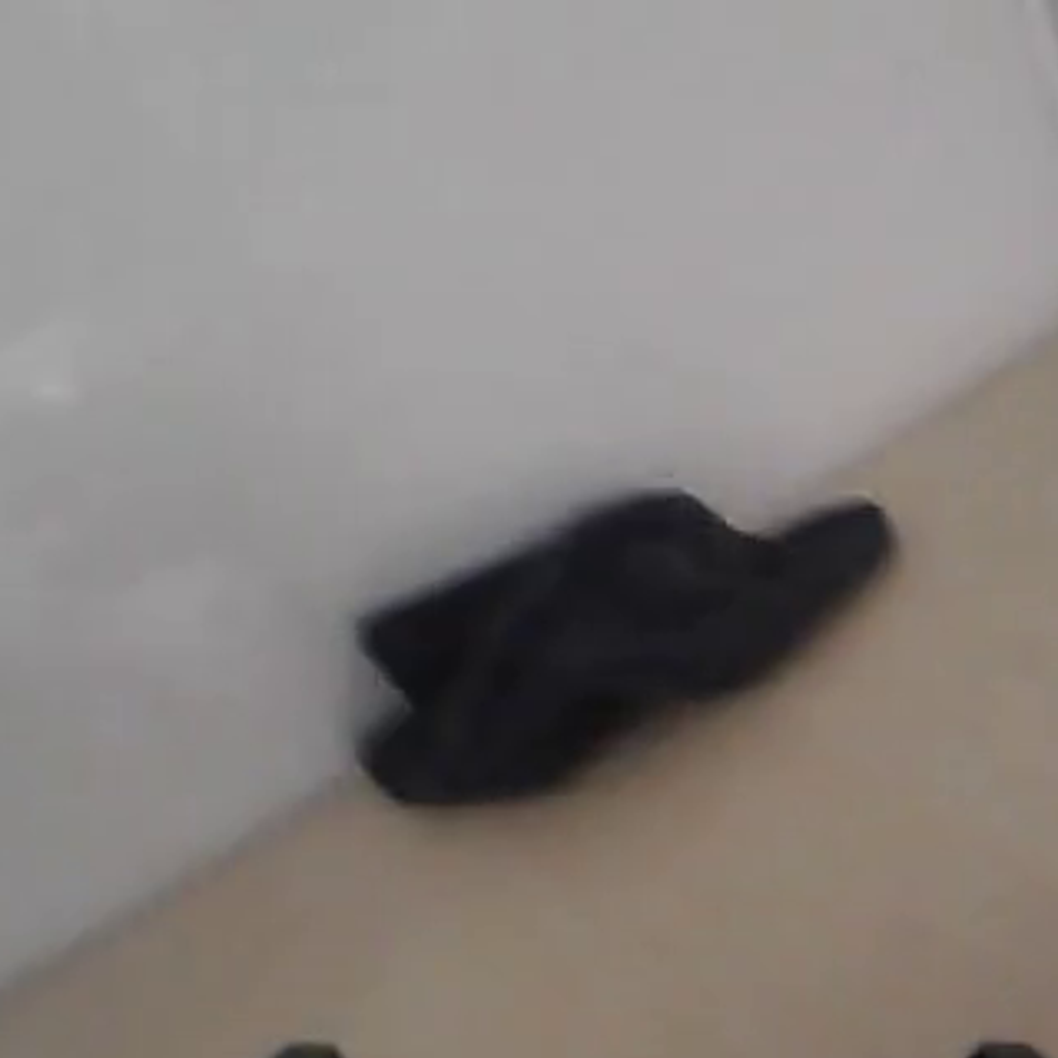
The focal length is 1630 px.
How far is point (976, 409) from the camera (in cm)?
69.2
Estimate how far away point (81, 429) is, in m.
0.546
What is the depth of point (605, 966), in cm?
47.7
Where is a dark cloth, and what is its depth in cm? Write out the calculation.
Location: (608, 628)
Edge pixels: (356, 750), (875, 504)
Size in the image = sqrt((875 - 356)**2 + (750 - 504)**2) = 574 px
True size ~ 22.2 cm
Distance = focal length * true size / size in the image = 1630 * 22.2 / 574 = 63.0 cm
